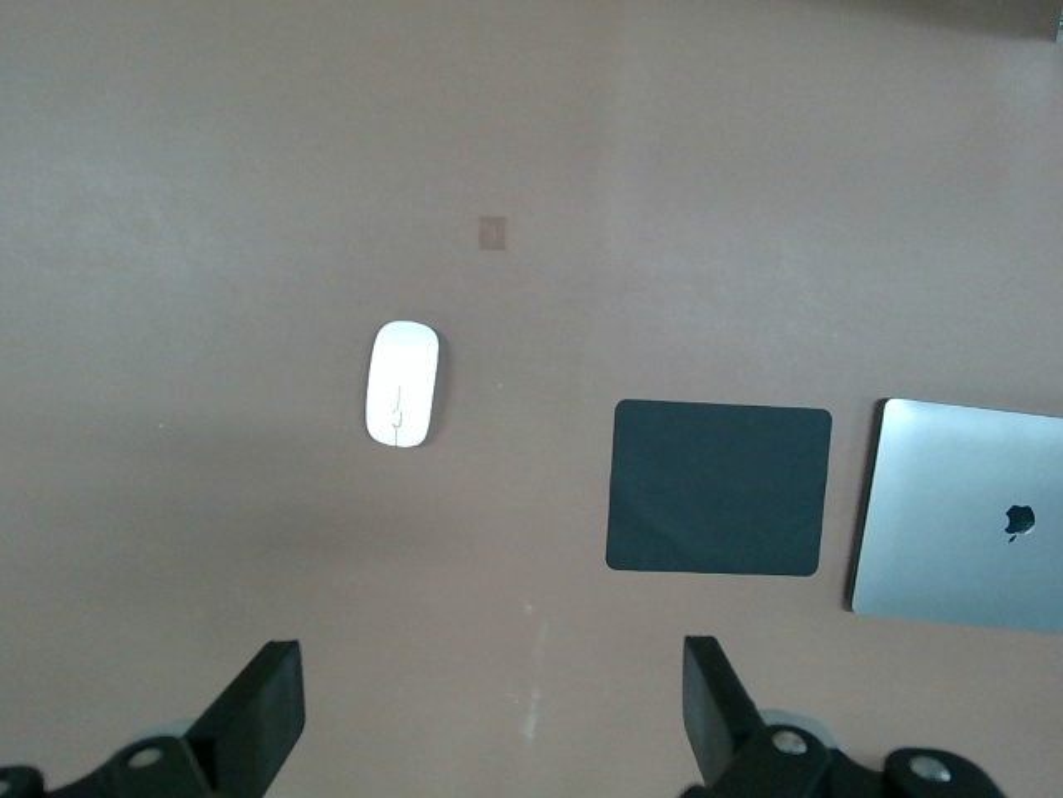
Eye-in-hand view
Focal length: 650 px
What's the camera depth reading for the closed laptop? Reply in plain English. The closed laptop is at a depth of 62.0 cm.
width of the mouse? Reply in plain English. The span of the mouse from edge to edge is 5.9 cm.
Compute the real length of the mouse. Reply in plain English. In real life, the mouse is about 11.4 cm long.
